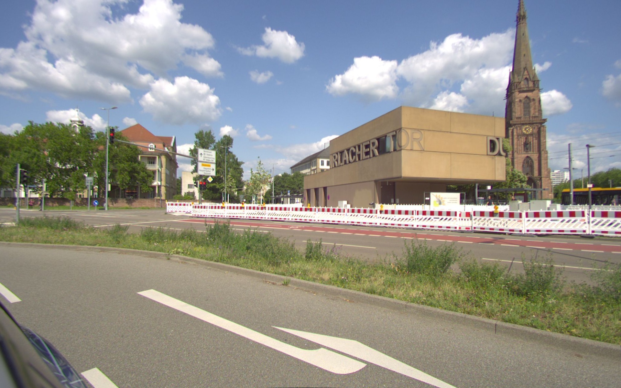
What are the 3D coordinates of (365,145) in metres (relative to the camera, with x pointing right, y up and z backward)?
(4.88, 3.81, -26.38)

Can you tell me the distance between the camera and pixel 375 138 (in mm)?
24990

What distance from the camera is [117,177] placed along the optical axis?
246ft

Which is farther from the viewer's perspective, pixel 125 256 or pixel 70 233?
pixel 70 233

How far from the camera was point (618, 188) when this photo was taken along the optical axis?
97.3 feet

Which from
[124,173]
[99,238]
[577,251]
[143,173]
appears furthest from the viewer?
[143,173]

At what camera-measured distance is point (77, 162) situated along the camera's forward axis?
72.5m

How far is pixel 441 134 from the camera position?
886 inches

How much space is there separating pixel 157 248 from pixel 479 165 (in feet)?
73.9

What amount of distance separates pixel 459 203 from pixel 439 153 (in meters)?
4.18

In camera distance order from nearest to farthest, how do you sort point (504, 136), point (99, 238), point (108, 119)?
1. point (99, 238)
2. point (504, 136)
3. point (108, 119)

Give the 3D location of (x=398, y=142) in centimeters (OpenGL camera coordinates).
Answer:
(631, 335, -2184)

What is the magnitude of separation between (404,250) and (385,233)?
16.5 feet

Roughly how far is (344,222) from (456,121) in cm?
1108

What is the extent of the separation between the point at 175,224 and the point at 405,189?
17.1 meters

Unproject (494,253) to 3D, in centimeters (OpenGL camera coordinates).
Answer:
(538, -169, -922)

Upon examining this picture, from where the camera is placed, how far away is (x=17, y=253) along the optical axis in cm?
887

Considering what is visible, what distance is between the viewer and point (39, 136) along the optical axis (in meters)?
72.3

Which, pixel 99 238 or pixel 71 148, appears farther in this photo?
pixel 71 148

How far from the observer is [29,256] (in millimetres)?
8431

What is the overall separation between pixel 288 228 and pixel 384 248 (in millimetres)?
7989

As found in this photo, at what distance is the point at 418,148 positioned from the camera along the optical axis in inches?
862

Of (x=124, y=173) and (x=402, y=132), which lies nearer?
(x=402, y=132)
